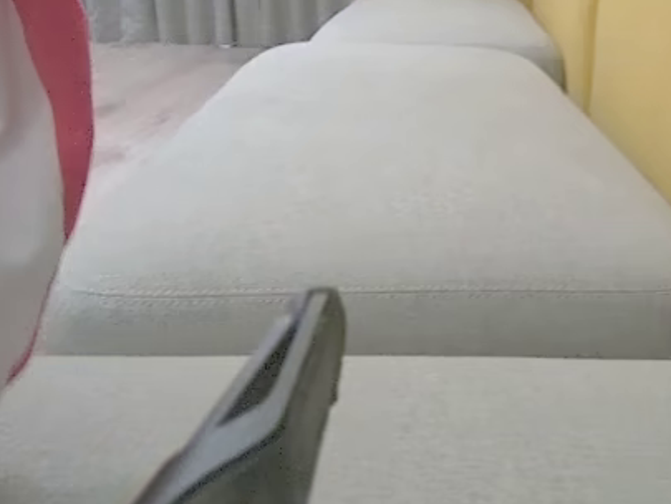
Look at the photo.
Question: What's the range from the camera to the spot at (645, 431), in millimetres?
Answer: Roughly 360 millimetres.

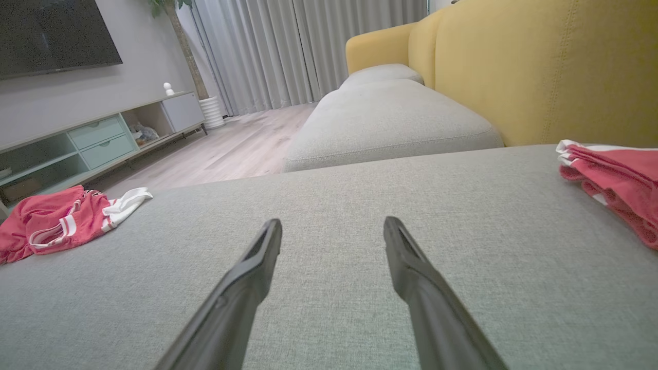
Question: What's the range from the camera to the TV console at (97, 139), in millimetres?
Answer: Roughly 1836 millimetres.

